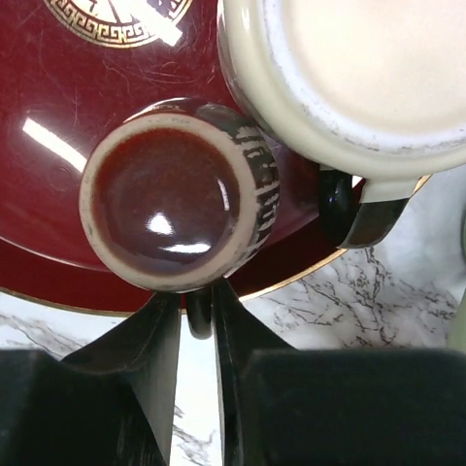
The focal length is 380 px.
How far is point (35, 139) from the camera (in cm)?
17.3
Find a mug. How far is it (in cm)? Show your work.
Pixel: (178, 203)
Edges: (88, 241), (269, 150)
Size in pixels = sqrt((269 - 88)^2 + (241 - 150)^2) = 203 px
True size: about 5.0 cm
Distance = focal length * true size / size in pixels = 380 * 5.0 / 203 = 9.4 cm
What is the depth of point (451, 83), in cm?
8.2
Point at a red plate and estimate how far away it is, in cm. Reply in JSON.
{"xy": [14, 86], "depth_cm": 16.6}
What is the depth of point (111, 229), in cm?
9.2
